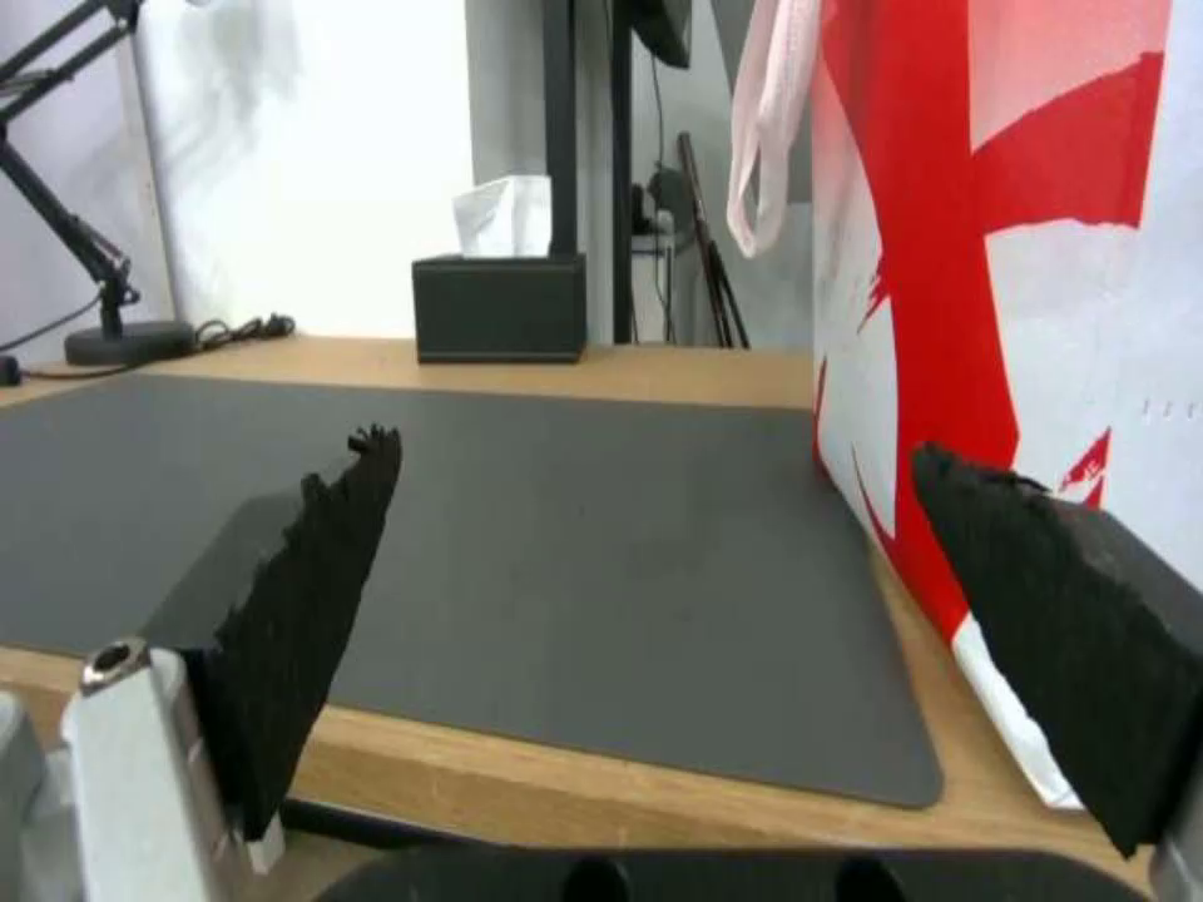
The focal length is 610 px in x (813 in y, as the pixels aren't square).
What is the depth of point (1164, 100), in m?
0.15
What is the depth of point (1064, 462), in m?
0.17
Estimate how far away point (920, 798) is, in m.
0.20
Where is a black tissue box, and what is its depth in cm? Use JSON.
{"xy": [508, 308], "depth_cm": 73.3}
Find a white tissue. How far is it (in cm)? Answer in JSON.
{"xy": [503, 217], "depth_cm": 76.8}
